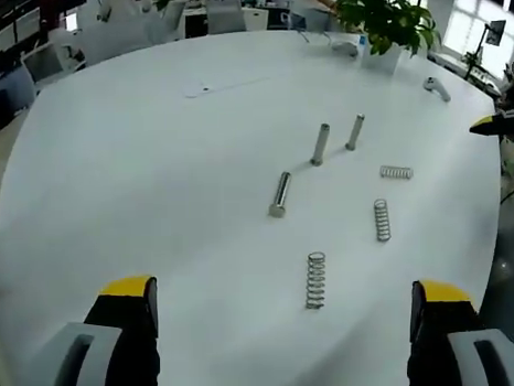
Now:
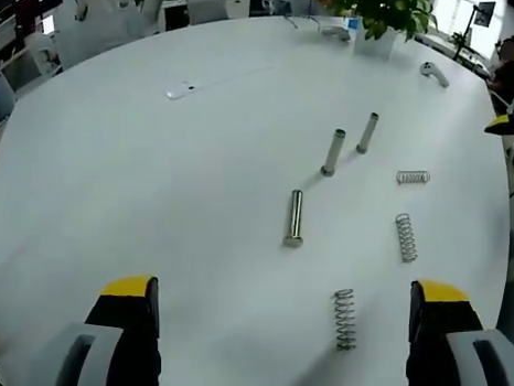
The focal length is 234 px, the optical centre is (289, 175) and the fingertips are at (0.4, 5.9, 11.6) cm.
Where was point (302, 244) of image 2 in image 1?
[285, 215]
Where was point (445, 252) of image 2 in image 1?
[421, 239]
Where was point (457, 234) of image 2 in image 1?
[436, 226]
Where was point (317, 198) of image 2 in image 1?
[305, 182]
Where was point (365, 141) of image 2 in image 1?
[353, 140]
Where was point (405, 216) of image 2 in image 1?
[382, 201]
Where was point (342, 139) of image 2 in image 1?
[327, 132]
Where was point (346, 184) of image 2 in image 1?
[333, 175]
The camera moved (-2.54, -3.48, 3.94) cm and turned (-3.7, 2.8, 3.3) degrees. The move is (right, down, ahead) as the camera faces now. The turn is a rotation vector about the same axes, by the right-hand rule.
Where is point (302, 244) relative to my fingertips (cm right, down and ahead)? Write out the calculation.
Same point in image 1: (285, 215)
Lens distortion: small
Corrected for the turn = (285, 215) rotated by (3.7, -2.8, -3.3) degrees = (275, 200)
Disparity in y = 200 - 244 = -44 px
Pixels from centre = 200 - 175 = 25 px
Depth = (focal length * move down - pixels from centre * move ahead) / disparity = (234 * (-3.48) - 25 * 3.94) / (-44) = (-814.32 - 98.5) / (-44) = -912.82 / (-44) = 20.7 cm
Right of the camera: about 1.2 cm
Down from the camera: about 6.3 cm
From the fingertips = (right, down, depth) - fingertips = (1.2, 6.3, 20.7) - (0.4, 5.9, 11.6) = (0.8, 0.4, 9.1) cm
Between the fingers? no
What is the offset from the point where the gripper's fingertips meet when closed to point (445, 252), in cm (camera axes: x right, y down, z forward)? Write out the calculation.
Same point in image 1: (421, 239)
Lens distortion: too large to triangulate
Depth: about 21.2 cm
Right of the camera: about 17.6 cm
Down from the camera: about 8.7 cm
From the fingertips = (right, down, depth) - fingertips = (17.6, 8.7, 21.2) - (0.4, 5.9, 11.6) = (17.2, 2.8, 9.6) cm
Between the fingers? no
